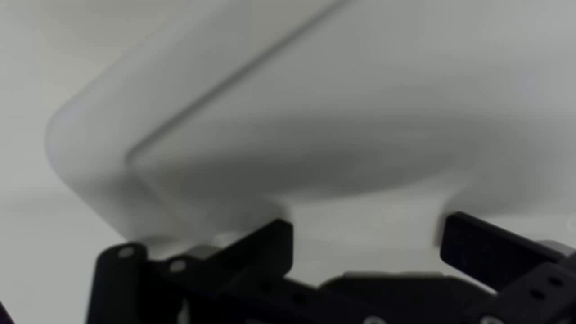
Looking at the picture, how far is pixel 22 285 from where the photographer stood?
0.882 feet

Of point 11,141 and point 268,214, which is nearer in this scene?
point 268,214

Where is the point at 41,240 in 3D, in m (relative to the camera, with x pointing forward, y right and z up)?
(0.248, -0.187, -0.058)

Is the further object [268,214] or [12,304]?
[12,304]

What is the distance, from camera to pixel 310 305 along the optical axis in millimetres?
79

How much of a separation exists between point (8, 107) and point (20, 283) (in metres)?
0.156

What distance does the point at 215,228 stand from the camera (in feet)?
0.532

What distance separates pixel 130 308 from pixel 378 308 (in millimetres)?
60

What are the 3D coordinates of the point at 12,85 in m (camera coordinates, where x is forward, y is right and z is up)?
(0.192, -0.162, 0.045)

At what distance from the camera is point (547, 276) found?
0.089 metres

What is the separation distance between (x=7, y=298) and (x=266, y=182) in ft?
0.893

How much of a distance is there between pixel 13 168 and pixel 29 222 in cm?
4.6

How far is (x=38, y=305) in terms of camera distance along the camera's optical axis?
0.278 m

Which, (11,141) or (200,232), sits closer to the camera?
(200,232)

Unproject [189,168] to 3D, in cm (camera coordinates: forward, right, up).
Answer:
(15.0, -4.6, -0.3)

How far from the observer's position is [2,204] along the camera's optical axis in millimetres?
234

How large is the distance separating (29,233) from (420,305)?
27.9cm

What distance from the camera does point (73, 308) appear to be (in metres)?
0.277

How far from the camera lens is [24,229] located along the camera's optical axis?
244 mm

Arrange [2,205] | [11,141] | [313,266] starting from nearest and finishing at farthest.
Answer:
[313,266], [11,141], [2,205]

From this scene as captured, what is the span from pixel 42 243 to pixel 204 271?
220 millimetres

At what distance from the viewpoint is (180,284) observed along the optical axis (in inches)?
3.74

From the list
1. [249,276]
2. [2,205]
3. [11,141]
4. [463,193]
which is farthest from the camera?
[2,205]
